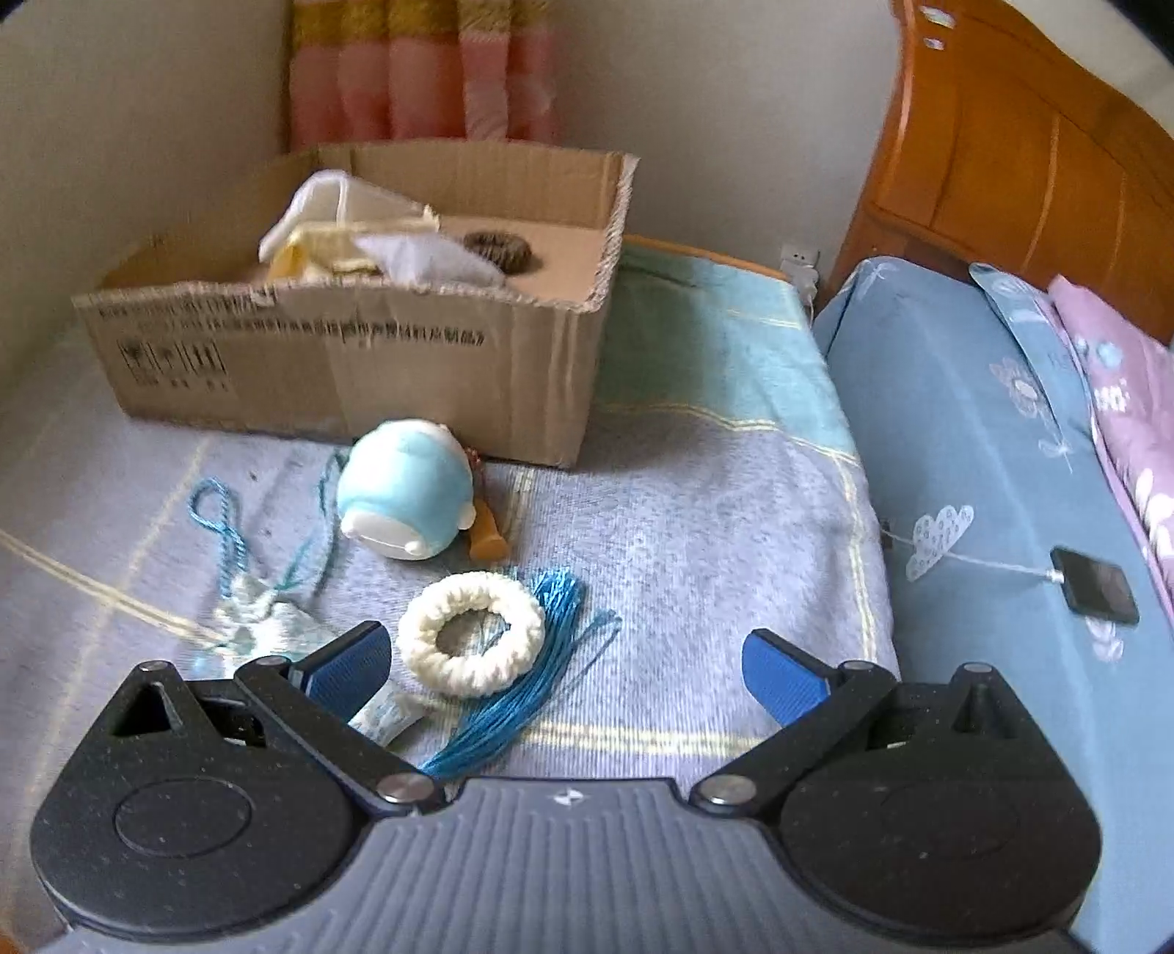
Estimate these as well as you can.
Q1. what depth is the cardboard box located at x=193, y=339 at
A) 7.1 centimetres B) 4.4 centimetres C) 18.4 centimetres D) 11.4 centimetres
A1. C

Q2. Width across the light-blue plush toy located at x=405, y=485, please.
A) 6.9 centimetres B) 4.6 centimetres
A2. B

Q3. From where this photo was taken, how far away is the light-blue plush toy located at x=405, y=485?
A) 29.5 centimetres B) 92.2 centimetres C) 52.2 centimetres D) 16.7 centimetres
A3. D

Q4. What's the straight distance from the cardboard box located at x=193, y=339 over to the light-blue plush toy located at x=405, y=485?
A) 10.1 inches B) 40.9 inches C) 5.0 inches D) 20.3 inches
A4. C

